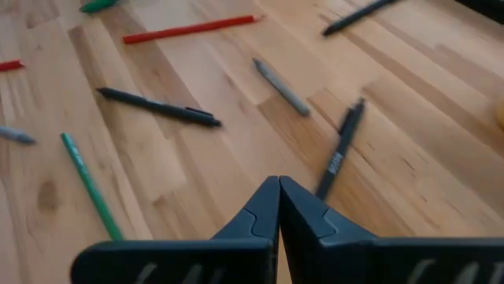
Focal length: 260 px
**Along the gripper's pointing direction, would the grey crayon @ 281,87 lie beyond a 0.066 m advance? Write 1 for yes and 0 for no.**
1

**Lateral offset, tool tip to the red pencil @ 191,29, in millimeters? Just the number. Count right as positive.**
-90

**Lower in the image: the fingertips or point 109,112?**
the fingertips

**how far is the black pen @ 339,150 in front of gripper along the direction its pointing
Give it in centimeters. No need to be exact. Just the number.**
10

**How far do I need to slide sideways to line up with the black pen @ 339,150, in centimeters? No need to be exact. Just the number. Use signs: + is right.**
+6

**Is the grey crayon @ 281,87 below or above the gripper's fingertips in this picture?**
above

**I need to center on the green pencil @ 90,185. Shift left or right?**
left

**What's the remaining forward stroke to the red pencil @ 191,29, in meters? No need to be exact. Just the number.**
0.24

